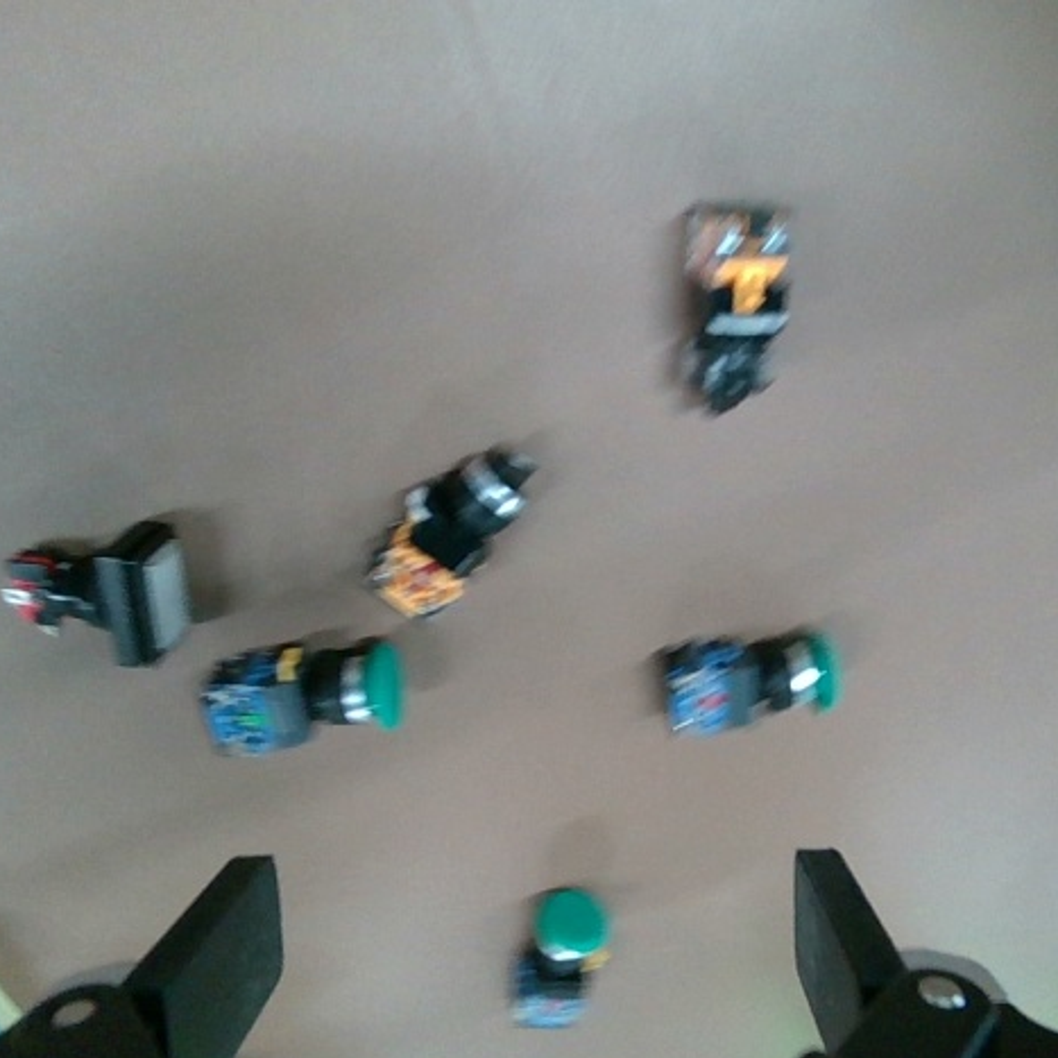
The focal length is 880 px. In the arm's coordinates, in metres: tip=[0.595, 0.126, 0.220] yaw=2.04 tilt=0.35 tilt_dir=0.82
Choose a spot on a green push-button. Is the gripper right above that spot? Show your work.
Green push-button: at (565, 948)
Going straight down, the gripper lands at: (497, 480)
Error right in the image ≈ 0.019 m
Error up in the image ≈ -0.255 m
Image right, in the arm's axes = (cos(yaw), sin(yaw)) = (cos(2.04), sin(2.04)) = (-0.452, 0.892)
Image up, in the arm's axes = (-sin(yaw), cos(yaw)) = (-0.892, -0.452)
Move = error right × image right + error up × image up = 0.019 × (-0.452, 0.892) + (-0.255) × (-0.892, -0.452) = (0.219, 0.132) m
Goal = tip + move = (0.595, 0.126) + (0.219, 0.132) = (0.814, 0.258) m
Length of the move = √(0.219² + 0.132²) = 0.256 m
Lined up (within 0.02 m)? 0.256 ≥ 0.02, so no
